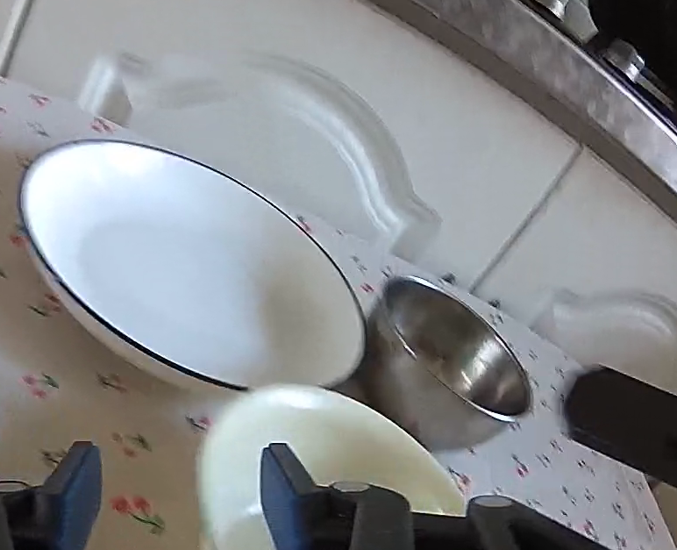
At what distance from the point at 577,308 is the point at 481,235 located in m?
0.122

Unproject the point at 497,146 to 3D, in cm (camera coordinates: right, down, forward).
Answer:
(11.4, -8.9, 44.6)

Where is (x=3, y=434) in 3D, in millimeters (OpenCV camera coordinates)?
(-102, 50, 178)

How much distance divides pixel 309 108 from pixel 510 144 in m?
0.145

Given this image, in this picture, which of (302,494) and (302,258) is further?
(302,258)

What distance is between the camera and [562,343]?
550 millimetres

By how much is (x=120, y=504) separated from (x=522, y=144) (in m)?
0.367

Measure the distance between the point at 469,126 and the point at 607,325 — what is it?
23.3 centimetres

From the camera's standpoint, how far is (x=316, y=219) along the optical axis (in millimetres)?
440

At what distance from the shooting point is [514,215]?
1.571ft

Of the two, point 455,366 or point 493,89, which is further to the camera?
point 493,89

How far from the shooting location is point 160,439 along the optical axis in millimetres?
217

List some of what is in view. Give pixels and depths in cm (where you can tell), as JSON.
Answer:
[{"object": "steel bowl", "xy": [446, 360]}, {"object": "black-rimmed white plate", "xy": [182, 261], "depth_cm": 31.3}]

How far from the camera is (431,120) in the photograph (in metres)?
0.432

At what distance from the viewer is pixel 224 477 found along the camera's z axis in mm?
169

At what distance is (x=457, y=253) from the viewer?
494mm

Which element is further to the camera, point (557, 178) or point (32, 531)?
point (557, 178)

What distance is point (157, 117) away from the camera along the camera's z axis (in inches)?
16.19
